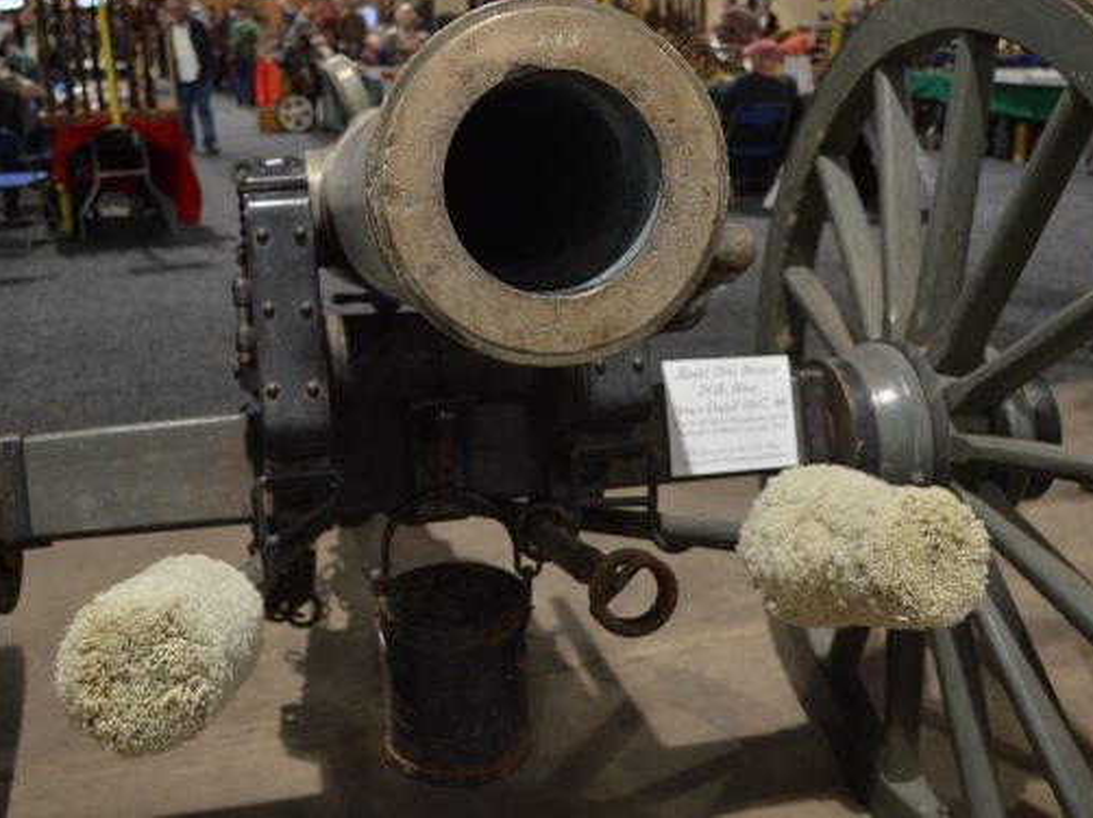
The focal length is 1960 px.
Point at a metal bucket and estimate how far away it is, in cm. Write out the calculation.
Position in the image: (453, 671)
Opposite edges: (445, 562), (464, 786)
Apparent span = sqrt((464 - 445)**2 + (786 - 562)**2) = 225 px
True span ~ 24.1 cm
Depth = focal length * true span / apparent span = 1960 * 24.1 / 225 = 209.9 cm
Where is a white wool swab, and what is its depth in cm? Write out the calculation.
Position in the image: (863, 551)
Opposite edges: (741, 534), (987, 568)
Apparent span = sqrt((987 - 741)**2 + (568 - 534)**2) = 248 px
True span ~ 21.1 cm
Depth = focal length * true span / apparent span = 1960 * 21.1 / 248 = 166.8 cm
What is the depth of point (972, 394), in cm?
202.1
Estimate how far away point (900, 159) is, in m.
2.21
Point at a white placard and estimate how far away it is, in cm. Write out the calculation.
Position in the image: (730, 414)
Opposite edges: (667, 410), (793, 418)
Apparent span = sqrt((793 - 667)**2 + (418 - 410)**2) = 126 px
True span ~ 13.0 cm
Depth = focal length * true span / apparent span = 1960 * 13.0 / 126 = 202.2 cm
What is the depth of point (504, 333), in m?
1.60
